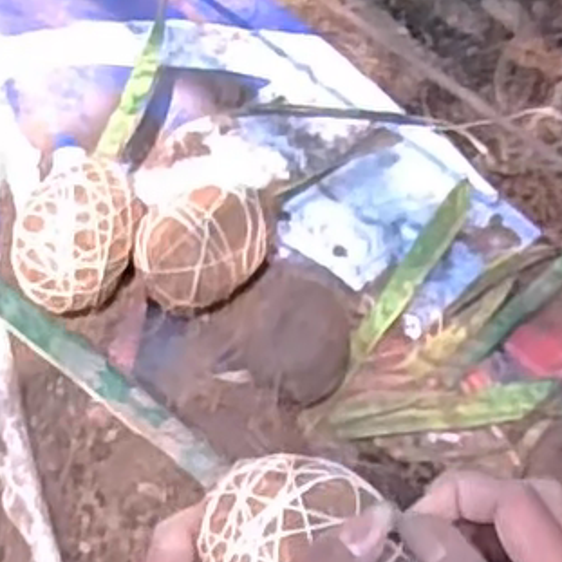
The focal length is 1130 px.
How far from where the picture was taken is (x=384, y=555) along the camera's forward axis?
36.9cm

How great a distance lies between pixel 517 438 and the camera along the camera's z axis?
69.0cm

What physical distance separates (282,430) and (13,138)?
28.6cm

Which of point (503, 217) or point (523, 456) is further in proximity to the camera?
point (503, 217)

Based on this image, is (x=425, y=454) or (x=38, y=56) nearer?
(x=425, y=454)

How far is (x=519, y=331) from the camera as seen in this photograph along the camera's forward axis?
71.1 cm

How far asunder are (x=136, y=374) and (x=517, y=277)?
0.251m

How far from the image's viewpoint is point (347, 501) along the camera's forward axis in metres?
0.379

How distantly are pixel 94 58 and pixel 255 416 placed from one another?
1.066 ft

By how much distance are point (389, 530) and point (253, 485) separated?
0.169ft

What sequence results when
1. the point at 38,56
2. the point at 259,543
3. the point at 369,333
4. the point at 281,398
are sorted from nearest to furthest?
1. the point at 259,543
2. the point at 281,398
3. the point at 369,333
4. the point at 38,56

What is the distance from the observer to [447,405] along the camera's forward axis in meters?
0.698

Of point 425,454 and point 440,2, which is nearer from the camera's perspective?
point 425,454

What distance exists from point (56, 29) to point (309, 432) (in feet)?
1.186

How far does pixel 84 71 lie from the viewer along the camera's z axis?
2.648 ft

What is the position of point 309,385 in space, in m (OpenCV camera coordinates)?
(0.017, 0.060, 0.651)

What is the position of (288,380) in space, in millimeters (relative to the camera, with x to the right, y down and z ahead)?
(4, 56, 643)

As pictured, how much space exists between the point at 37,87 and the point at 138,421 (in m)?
0.415

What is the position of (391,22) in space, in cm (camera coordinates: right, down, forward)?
(8.4, -19.6, 84.6)

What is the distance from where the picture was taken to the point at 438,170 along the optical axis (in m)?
0.778

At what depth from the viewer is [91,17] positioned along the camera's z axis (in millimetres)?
826

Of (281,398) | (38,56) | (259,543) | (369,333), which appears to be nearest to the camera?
(259,543)

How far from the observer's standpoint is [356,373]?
709mm
